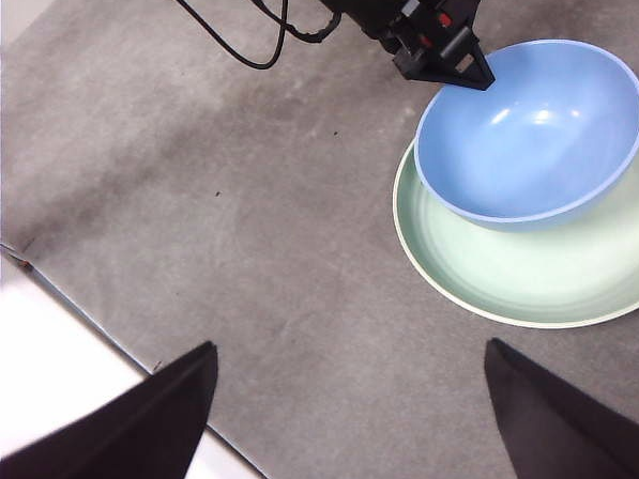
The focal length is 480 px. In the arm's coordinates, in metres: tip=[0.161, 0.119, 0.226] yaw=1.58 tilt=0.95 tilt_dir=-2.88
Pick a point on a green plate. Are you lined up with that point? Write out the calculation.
Green plate: at (589, 271)
Spot straight below the gripper: (463, 456)
Gap right in the picture ≈ 0.094 m
Gap up in the picture ≈ 0.107 m
Picture right, in the arm's axes = (cos(yaw), sin(yaw)) = (cos(1.58), sin(1.58)) = (-0.009, 1.000)
Picture up, in the arm's axes = (-sin(yaw), cos(yaw)) = (-1.000, -0.009)
Move = gap right · picture right + gap up · picture up = 0.094 · (-0.009, 1.000) + 0.107 · (-1.000, -0.009) = (-0.108, 0.093) m
New position = tip + move = (0.161, 0.119) + (-0.108, 0.093) = (0.053, 0.212) m
Distance to move = √((-0.108)² + 0.093²) = 0.143 m
Lined up (within 0.02 m)? 0.143 ≥ 0.02, so no
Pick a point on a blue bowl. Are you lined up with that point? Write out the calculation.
Blue bowl: at (519, 155)
Spot straight below the gripper: (463, 456)
Gap right in the picture ≈ 0.067 m
Gap up in the picture ≈ 0.195 m
Picture right, in the arm's axes = (cos(yaw), sin(yaw)) = (cos(1.58), sin(1.58)) = (-0.009, 1.000)
Picture up, in the arm's axes = (-sin(yaw), cos(yaw)) = (-1.000, -0.009)
Move = gap right · picture right + gap up · picture up = 0.067 · (-0.009, 1.000) + 0.195 · (-1.000, -0.009) = (-0.196, 0.065) m
New position = tip + move = (0.161, 0.119) + (-0.196, 0.065) = (-0.035, 0.184) m
Distance to move = √((-0.196)² + 0.065²) = 0.206 m
Lined up (within 0.02 m)? 0.206 ≥ 0.02, so no
